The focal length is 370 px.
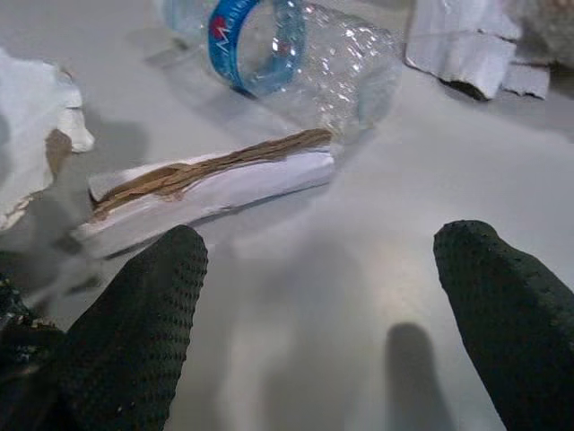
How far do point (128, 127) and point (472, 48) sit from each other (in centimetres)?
19.2

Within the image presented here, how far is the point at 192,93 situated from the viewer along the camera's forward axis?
211 mm

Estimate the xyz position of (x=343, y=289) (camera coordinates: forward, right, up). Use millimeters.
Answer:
(131, 19, -26)

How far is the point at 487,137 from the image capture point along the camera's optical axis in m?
0.185

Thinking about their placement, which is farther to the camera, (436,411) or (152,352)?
(436,411)

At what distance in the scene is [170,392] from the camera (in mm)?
76

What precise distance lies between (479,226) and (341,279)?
0.058 m

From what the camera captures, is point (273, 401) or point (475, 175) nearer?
point (273, 401)

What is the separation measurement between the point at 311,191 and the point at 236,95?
0.271ft

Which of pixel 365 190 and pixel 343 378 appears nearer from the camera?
pixel 343 378

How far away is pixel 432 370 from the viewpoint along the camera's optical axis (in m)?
0.113

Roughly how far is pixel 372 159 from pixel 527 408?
126mm

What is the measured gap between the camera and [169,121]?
195 mm

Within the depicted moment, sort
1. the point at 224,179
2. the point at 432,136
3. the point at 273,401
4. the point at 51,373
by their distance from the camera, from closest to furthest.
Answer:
the point at 51,373 → the point at 273,401 → the point at 224,179 → the point at 432,136

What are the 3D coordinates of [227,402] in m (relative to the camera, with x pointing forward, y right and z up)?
(0.104, -0.018, -0.053)

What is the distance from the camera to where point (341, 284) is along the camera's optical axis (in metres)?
0.133

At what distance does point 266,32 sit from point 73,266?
0.142 meters

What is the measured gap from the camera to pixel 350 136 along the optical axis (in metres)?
0.184

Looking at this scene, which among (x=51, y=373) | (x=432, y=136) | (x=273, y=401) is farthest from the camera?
(x=432, y=136)

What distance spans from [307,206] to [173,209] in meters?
0.055

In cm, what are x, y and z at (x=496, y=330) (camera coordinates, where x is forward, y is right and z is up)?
(7.3, 4.2, -2.3)

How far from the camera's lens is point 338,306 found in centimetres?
12.7

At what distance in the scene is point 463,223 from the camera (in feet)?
0.297
